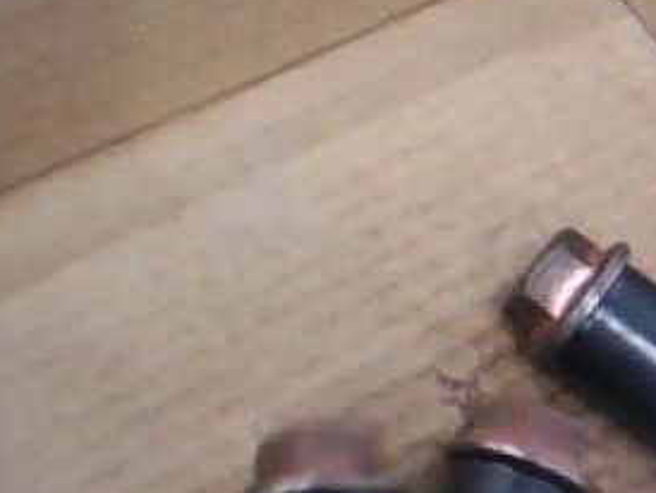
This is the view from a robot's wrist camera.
Question: Tell me the distance from the viewpoint to the surface at (204,300). In cm, please. Answer in a sentence.
Answer: The surface at (204,300) has a depth from the camera of 16.4 cm.

Question: At what distance from the camera does the surface at (219,75) appear in cm? Answer in a sentence.
Answer: The surface at (219,75) lies at roughly 17.1 cm from the camera.

Question: What distance separates the surface at (199,132) from the camera in cm? Answer in a sentence.
Answer: The z-distance from the camera to the surface at (199,132) is 17.4 cm.

Question: What is the direct line distance between the surface at (219,75) and the surface at (405,314) in cm? Answer in a sentence.
Answer: Between the surface at (219,75) and the surface at (405,314), the distance is 4.3 cm.

Question: Where along the depth axis is the surface at (27,118), counting from the camera in cm? Answer in a sentence.
Answer: The estimated depth of the surface at (27,118) from the camera is 15.5 cm.

Question: At what distance from the camera does the surface at (405,314) appear in cm? Answer in a sentence.
Answer: The range from the camera to the surface at (405,314) is 16.8 cm.

Question: Say the depth of the surface at (518,427). In cm, please. Answer in a sentence.
Answer: The surface at (518,427) sits 14.8 cm from the camera.

